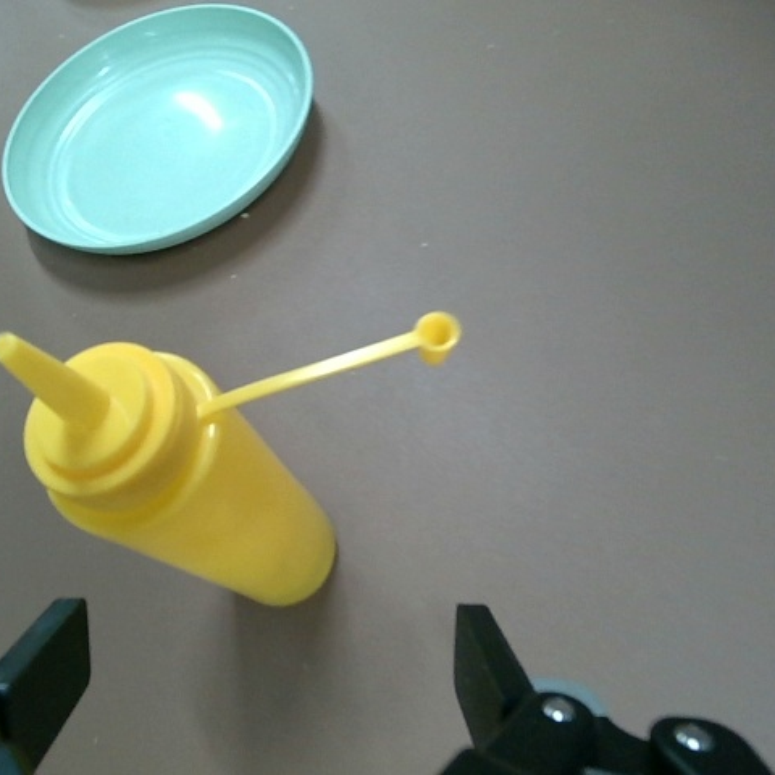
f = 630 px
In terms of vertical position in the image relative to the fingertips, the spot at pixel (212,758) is further down.
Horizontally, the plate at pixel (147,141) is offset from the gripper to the left.
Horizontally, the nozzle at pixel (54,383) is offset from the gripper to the left.
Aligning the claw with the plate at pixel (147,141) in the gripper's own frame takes 9.5 centimeters left and 18.9 centimeters up.
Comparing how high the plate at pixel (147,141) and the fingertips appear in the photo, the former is higher.
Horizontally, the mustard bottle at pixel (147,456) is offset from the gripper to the left.
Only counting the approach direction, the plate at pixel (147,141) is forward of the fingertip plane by 25.4 centimeters.
